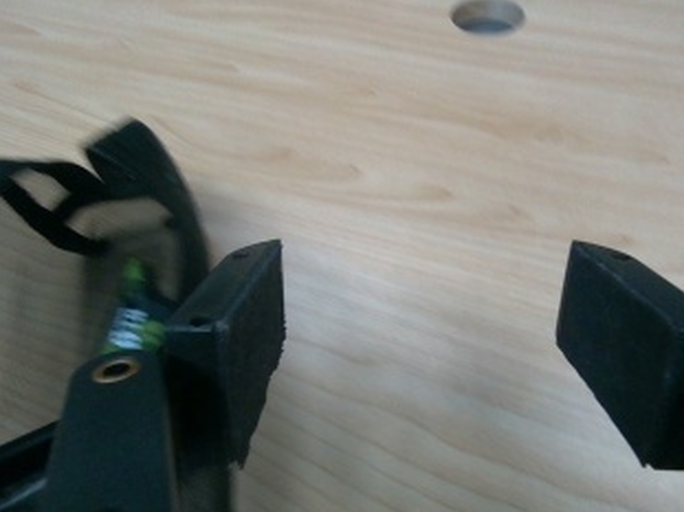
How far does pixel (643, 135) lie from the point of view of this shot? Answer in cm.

24.1

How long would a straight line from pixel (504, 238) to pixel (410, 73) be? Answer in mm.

135

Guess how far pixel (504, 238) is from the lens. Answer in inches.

8.5

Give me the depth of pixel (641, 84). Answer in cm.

26.4

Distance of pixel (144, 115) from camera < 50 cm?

yes

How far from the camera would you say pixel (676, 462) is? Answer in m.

0.072

